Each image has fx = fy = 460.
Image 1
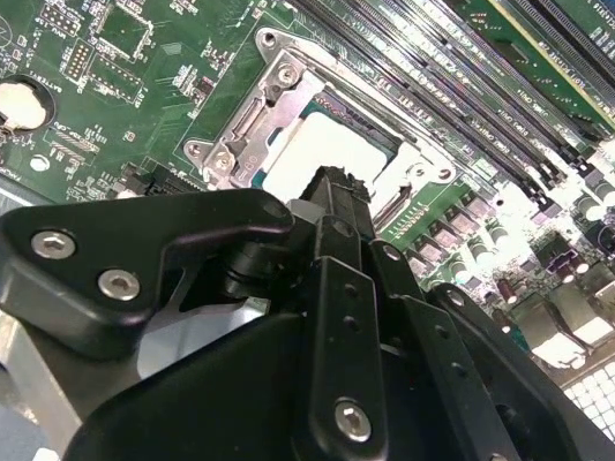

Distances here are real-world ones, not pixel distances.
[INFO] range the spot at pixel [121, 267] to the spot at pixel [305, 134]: 12 centimeters
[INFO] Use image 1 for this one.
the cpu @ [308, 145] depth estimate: 19 centimeters
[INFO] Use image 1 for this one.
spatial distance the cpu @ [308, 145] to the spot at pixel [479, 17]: 8 centimeters
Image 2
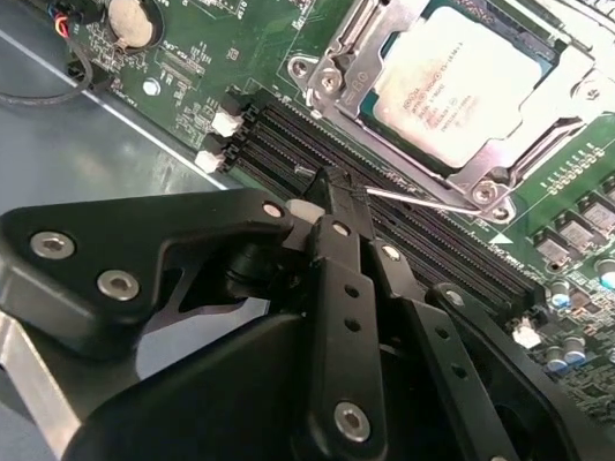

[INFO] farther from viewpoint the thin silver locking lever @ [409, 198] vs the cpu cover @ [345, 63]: the thin silver locking lever
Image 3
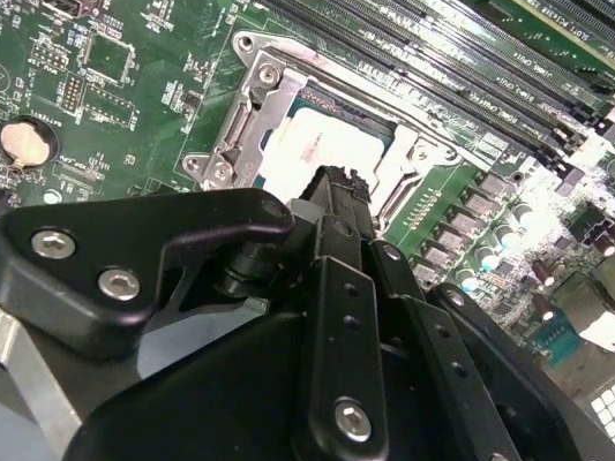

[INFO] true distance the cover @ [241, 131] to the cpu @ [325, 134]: 3 centimeters
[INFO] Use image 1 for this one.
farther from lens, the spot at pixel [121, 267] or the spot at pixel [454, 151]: the spot at pixel [454, 151]
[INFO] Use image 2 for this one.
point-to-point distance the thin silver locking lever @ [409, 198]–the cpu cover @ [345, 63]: 6 centimeters
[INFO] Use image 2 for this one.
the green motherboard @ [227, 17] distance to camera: 17 centimeters
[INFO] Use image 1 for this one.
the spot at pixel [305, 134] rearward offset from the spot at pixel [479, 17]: 3 centimeters
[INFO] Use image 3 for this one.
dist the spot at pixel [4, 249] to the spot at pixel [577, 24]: 19 centimeters
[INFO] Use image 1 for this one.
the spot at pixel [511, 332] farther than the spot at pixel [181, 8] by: 9 centimeters
